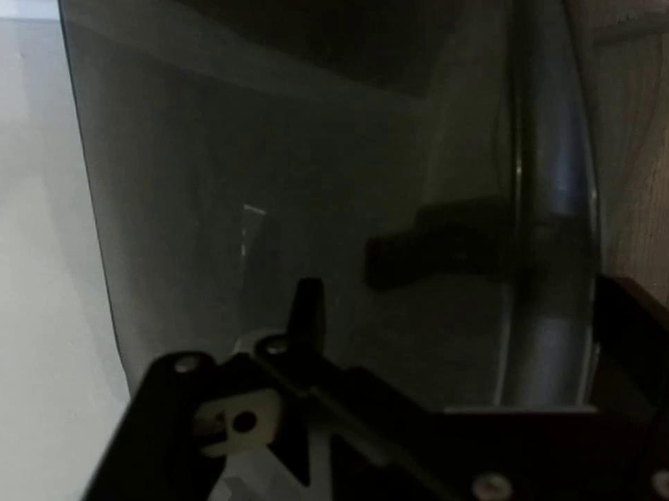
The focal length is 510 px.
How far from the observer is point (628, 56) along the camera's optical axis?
528 millimetres

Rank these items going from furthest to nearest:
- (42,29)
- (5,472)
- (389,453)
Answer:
(5,472)
(42,29)
(389,453)

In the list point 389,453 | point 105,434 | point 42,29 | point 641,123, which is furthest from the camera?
point 641,123

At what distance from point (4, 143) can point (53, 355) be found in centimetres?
16.5

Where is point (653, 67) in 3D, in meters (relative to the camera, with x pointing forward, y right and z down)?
(0.528, 0.342, -0.197)

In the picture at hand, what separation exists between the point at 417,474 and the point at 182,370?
55 mm

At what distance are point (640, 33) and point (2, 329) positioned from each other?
64.0 cm

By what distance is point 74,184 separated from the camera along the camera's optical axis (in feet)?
1.32

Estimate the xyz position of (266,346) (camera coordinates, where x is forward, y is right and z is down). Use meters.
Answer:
(0.115, -0.015, 0.022)

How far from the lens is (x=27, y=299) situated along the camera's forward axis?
0.40 metres

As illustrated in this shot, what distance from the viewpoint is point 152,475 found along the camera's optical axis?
8.1 centimetres

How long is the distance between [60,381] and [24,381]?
28mm

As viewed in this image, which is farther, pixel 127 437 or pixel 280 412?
pixel 280 412

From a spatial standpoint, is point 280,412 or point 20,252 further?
point 20,252

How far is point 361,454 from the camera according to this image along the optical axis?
8.5cm

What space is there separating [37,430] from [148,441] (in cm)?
40.9

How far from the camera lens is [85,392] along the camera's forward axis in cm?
44.7

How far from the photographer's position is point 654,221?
0.59 m

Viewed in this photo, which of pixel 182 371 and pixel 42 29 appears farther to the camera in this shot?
pixel 42 29

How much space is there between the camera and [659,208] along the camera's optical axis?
578mm

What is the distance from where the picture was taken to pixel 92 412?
0.46 metres

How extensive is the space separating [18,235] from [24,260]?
0.062ft

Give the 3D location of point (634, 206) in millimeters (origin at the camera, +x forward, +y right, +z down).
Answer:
(595, 362, -53)
